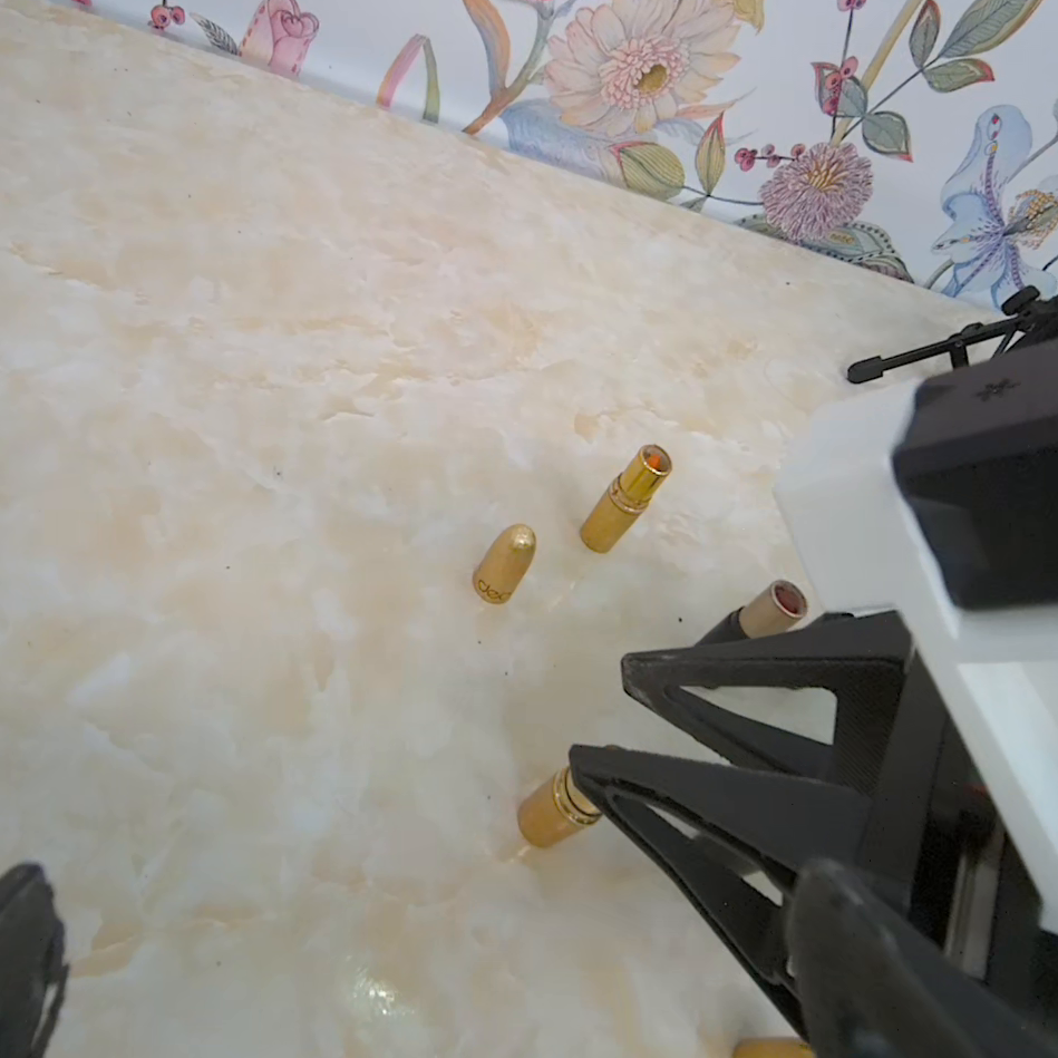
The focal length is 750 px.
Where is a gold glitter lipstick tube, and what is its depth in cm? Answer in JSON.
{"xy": [507, 559], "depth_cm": 31.5}
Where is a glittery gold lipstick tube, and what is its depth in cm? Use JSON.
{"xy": [627, 497], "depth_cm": 34.3}
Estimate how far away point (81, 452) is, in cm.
31.5
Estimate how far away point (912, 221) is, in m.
0.656
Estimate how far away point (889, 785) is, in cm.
15.1
